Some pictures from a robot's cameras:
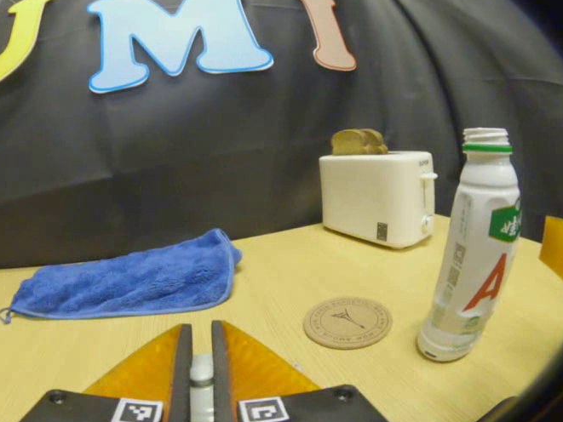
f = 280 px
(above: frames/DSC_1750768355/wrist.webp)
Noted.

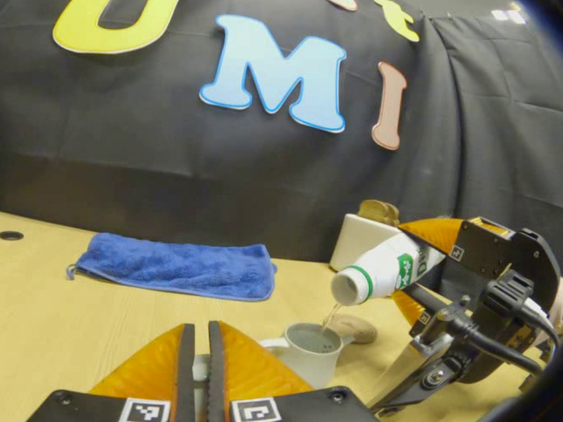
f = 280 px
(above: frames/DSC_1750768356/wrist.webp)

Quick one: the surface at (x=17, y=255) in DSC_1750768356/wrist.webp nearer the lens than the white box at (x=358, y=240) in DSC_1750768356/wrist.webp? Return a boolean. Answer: True
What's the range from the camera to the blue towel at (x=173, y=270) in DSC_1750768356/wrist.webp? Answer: 42.1 cm
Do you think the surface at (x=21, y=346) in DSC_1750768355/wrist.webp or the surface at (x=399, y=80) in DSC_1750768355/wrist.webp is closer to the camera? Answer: The surface at (x=21, y=346) in DSC_1750768355/wrist.webp
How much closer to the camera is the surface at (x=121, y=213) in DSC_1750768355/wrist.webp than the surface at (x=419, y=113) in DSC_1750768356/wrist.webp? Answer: 40.3 cm
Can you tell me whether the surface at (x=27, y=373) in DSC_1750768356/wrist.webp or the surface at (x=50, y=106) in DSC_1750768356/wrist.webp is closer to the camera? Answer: The surface at (x=27, y=373) in DSC_1750768356/wrist.webp
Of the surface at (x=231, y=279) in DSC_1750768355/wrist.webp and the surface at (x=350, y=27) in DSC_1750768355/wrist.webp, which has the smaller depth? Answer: The surface at (x=231, y=279) in DSC_1750768355/wrist.webp
